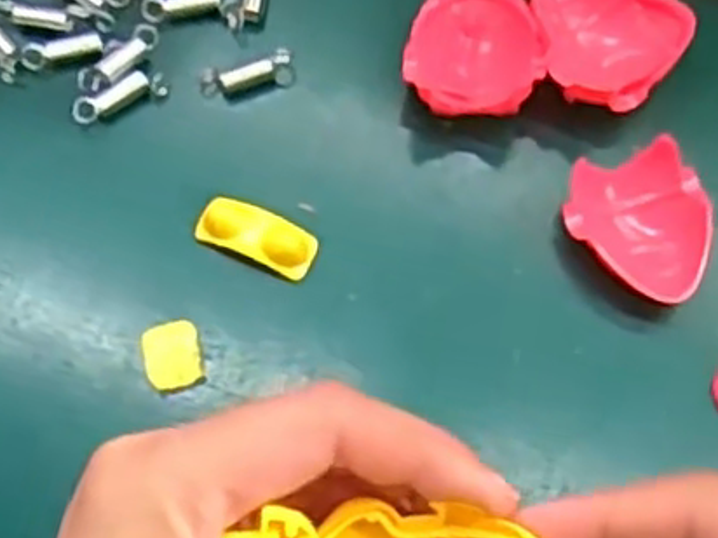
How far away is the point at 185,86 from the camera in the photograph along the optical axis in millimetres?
335

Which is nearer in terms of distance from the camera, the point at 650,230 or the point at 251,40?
the point at 650,230

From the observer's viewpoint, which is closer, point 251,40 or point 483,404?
point 483,404

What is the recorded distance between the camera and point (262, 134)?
33.3 cm

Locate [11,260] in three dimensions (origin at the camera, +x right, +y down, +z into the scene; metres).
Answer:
(-0.095, -0.002, 0.318)

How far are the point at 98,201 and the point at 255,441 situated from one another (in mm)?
134

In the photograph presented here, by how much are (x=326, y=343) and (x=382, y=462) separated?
9.2 cm

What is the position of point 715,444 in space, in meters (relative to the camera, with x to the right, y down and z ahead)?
(0.097, 0.048, 0.299)

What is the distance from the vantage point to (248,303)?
0.311 m

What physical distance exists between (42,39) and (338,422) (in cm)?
17.8

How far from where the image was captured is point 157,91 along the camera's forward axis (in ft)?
1.094

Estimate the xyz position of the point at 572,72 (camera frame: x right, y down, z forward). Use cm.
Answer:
(6.2, -5.7, 32.4)

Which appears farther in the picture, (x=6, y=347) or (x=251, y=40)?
(x=251, y=40)

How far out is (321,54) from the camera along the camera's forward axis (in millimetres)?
347

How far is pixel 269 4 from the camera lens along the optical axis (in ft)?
1.141

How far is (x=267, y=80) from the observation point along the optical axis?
340mm

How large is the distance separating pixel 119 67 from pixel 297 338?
9.7 cm

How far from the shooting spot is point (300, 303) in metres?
0.311

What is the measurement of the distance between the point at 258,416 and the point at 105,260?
118mm

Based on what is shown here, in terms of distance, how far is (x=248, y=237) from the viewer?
0.311m
